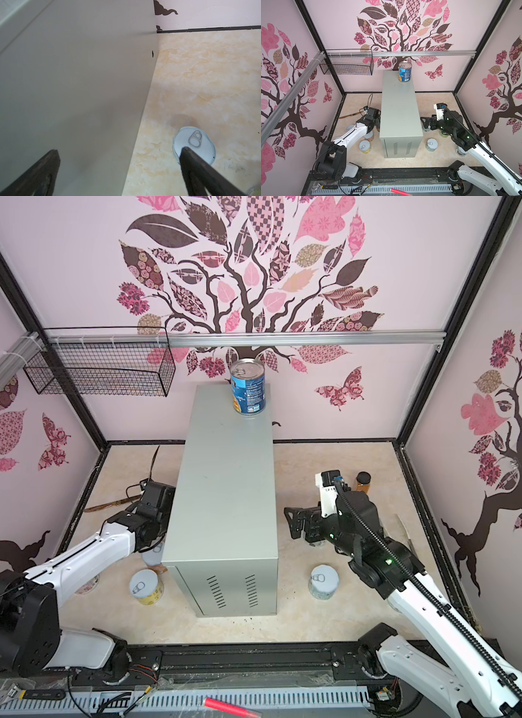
Q: What is the depth gap between the gripper fingertips and the short tin at 194,143, along the approach direction only? [m] Digits only.
A: 0.110
Q: Which way, and how far, should the hand shift sideways to be centered on the short tin at 194,143? [m]
A: right: 0.155
